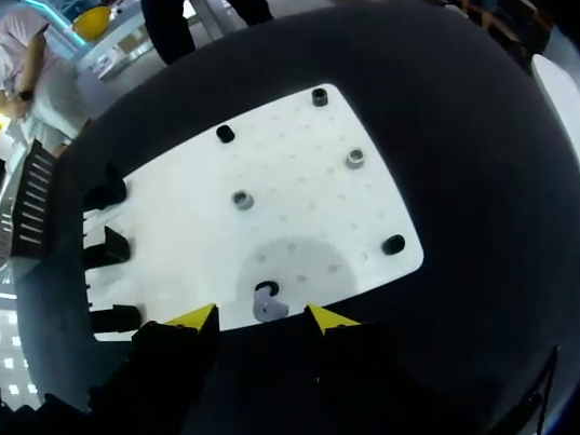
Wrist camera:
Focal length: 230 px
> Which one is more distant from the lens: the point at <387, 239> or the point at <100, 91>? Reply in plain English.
Of the point at <387, 239> and the point at <100, 91>, the one farther from the camera is the point at <100, 91>.
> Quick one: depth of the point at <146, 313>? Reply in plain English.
Relative to the camera, the point at <146, 313> sits at a depth of 14.4 cm.
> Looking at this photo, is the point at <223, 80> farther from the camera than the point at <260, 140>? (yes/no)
Yes.
